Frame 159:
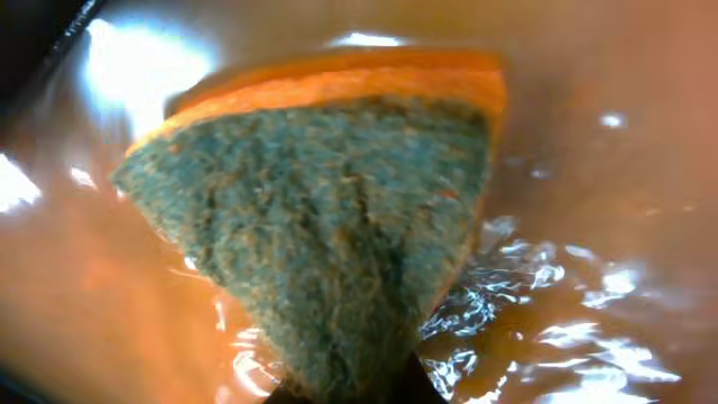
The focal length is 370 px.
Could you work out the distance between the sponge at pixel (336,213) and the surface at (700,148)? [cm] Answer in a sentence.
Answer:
A straight line from the sponge at pixel (336,213) to the surface at (700,148) would be 7.2 centimeters long.
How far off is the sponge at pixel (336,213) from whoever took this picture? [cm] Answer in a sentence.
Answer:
From where the picture was taken, the sponge at pixel (336,213) is about 7.6 centimeters away.
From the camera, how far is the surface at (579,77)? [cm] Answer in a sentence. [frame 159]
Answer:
The camera sees the surface at (579,77) at a depth of 6.7 centimeters.
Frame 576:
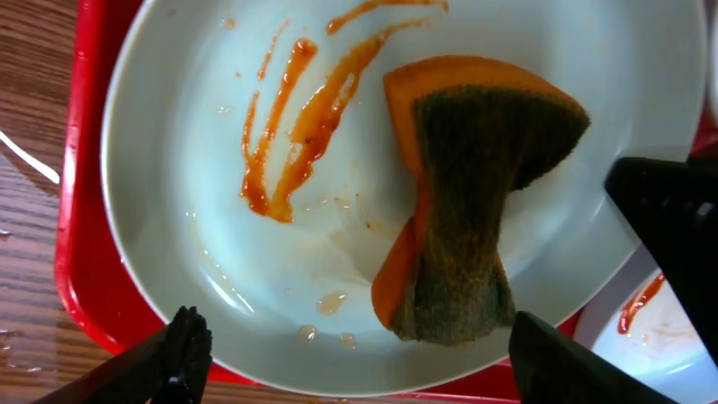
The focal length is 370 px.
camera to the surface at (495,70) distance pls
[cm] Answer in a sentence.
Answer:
The camera is separated from the surface at (495,70) by 10.6 centimeters.
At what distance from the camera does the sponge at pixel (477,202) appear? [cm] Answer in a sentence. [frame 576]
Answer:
The z-distance from the camera to the sponge at pixel (477,202) is 10.5 centimeters.
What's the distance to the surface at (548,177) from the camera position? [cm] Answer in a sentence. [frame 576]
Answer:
The surface at (548,177) appears at a camera distance of 14.5 centimeters.
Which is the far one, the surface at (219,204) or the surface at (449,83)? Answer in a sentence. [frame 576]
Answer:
Out of the surface at (219,204) and the surface at (449,83), the one further from the camera is the surface at (219,204).
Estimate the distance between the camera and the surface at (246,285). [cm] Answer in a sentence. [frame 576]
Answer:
The distance between the camera and the surface at (246,285) comes out to 14.5 centimeters.
